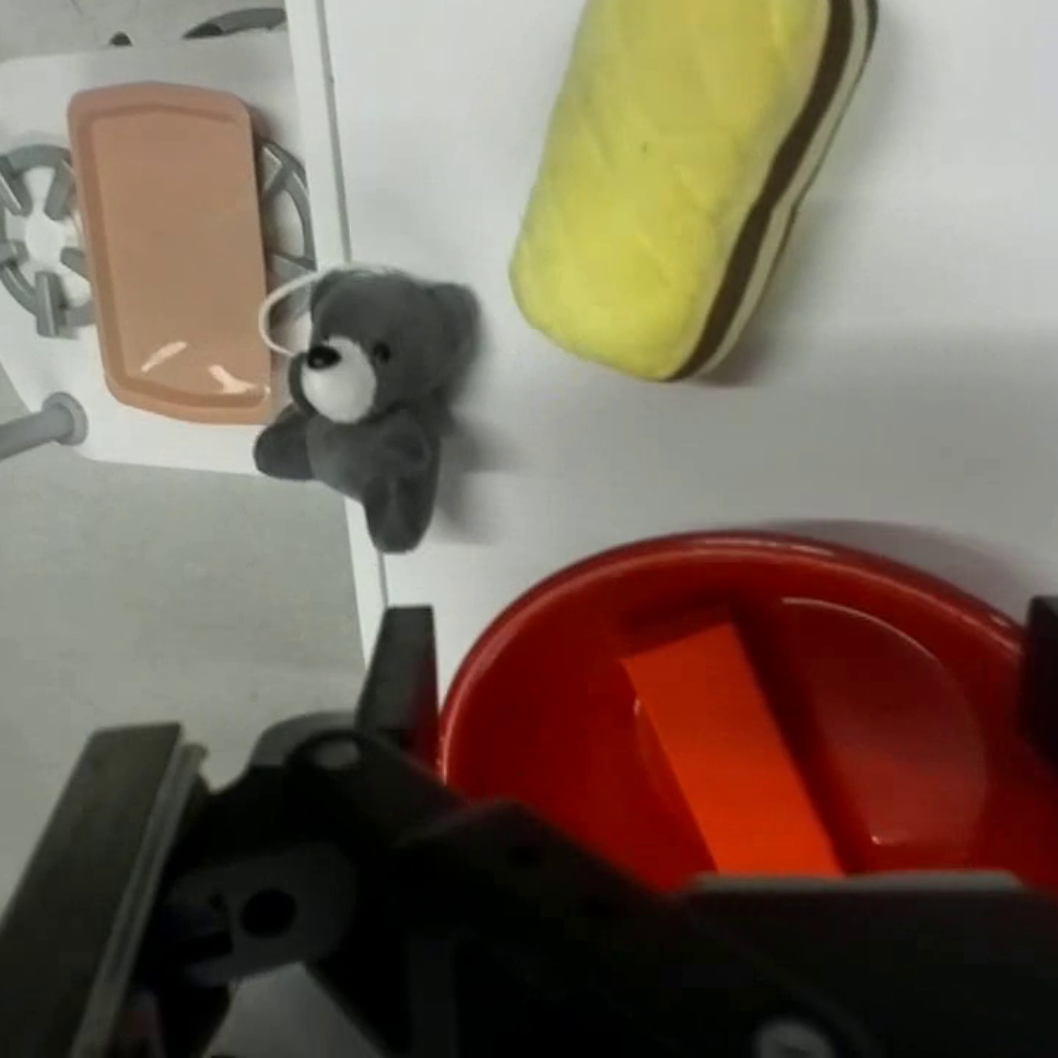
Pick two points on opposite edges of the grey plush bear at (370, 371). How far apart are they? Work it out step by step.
Physical size: about 5.4 cm
Endpoints: (341, 492), (394, 274)
Size in the image = sqrt((394 - 341)^2 + (492 - 274)^2) = 224 px
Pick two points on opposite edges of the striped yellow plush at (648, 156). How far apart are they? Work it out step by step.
Physical size: about 4.8 cm
Endpoints: (550, 127), (798, 201)
Size in the image = sqrt((798 - 550)^2 + (201 - 127)^2) = 259 px
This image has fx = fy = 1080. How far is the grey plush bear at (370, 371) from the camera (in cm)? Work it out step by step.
Distance = focal length * physical size / size in the image = 1080 * 5.4 / 224 = 26.0 cm
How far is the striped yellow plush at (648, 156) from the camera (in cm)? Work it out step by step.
Distance = focal length * physical size / size in the image = 1080 * 4.8 / 259 = 20.0 cm
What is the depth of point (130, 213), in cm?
72.3
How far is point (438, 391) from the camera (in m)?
0.28
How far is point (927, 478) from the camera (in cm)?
24.0
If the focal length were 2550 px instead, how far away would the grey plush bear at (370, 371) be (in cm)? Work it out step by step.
Distance = focal length * physical size / size in the image = 2550 * 5.4 / 224 = 61.5 cm
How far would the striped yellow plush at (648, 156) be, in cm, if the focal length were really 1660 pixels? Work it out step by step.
Distance = focal length * physical size / size in the image = 1660 * 4.8 / 259 = 30.8 cm
